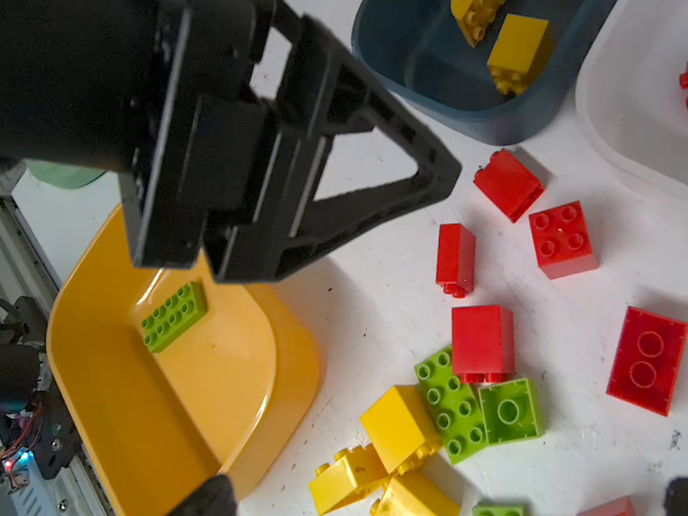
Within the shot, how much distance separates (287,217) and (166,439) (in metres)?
0.325

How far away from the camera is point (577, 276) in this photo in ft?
0.902

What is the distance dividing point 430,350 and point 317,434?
0.107 meters

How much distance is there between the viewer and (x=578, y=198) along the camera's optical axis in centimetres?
28.4

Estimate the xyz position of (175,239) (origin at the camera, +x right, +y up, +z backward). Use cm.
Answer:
(-4.5, 0.5, -14.3)

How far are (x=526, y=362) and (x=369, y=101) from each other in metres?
0.203

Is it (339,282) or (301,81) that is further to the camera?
(339,282)

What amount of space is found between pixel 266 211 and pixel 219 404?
0.306 m

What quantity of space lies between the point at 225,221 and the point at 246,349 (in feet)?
0.906

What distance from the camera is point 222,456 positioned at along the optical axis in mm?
400

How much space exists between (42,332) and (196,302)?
0.224 meters

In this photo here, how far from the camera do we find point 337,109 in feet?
0.497

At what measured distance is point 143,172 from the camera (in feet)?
0.461

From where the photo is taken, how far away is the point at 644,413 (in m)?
0.239

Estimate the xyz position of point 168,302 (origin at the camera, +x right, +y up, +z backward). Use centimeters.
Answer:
(-15.2, -3.6, -46.1)

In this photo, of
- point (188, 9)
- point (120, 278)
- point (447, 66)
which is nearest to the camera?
point (188, 9)

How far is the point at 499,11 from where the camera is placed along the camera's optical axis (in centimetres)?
34.9

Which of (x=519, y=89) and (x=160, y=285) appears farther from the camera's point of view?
(x=160, y=285)

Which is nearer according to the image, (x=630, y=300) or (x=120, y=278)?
(x=630, y=300)

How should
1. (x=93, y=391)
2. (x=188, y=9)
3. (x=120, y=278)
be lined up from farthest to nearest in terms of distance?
(x=120, y=278)
(x=93, y=391)
(x=188, y=9)

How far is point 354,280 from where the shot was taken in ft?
1.213

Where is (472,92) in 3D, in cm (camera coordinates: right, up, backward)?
(10.1, 12.2, -34.4)

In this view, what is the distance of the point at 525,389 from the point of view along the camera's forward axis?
10.47 inches
